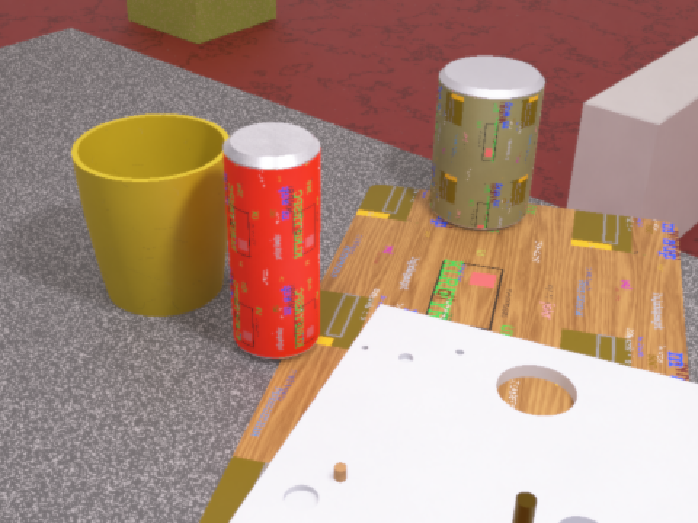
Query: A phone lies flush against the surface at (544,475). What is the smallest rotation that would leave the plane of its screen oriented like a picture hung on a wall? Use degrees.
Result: 90
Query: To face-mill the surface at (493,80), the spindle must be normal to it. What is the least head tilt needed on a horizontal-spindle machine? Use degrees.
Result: 90
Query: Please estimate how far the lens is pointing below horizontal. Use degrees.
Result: 32
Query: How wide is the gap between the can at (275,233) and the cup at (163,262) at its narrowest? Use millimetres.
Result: 23
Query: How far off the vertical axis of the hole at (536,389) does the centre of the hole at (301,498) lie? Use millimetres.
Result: 154
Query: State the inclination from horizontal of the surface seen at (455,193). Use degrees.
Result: 90
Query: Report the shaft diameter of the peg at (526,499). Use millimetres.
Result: 9
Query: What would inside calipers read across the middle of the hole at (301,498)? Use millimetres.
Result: 18
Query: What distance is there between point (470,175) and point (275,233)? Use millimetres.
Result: 208
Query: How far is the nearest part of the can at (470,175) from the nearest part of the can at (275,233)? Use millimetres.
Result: 156
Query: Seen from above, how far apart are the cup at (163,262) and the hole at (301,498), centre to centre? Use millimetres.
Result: 224
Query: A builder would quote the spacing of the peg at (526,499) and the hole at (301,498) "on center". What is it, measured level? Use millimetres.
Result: 107
